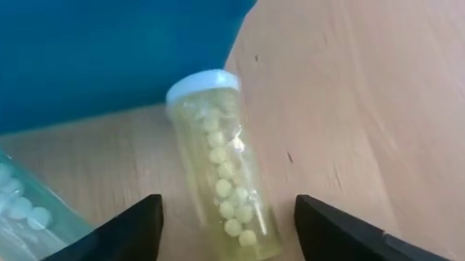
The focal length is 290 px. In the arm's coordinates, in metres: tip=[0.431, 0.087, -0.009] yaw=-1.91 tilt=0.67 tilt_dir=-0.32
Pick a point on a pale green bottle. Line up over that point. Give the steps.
Pale green bottle: pixel (224, 181)
Going straight down, the gripper lands at: (233, 213)
Error right in the image ~ -0.004 m
Error up in the image ~ 0.010 m
Image right, in the arm's axes = (cos(yaw), sin(yaw)) = (cos(-1.91), sin(-1.91)) = (-0.333, -0.943)
Image up, in the arm's axes = (-sin(yaw), cos(yaw)) = (0.943, -0.333)
Move = error right * image right + error up * image up = -0.004 * (-0.333, -0.943) + 0.010 * (0.943, -0.333) = (0.011, 0.000) m
Goal = tip + move = (0.431, 0.087) + (0.011, 0.000) = (0.442, 0.087) m
Length of the move = sqrt(0.011**2 + 0.000**2) = 0.011 m
Lined up before moving (within 0.02 m)? 0.011 < 0.02, so yes
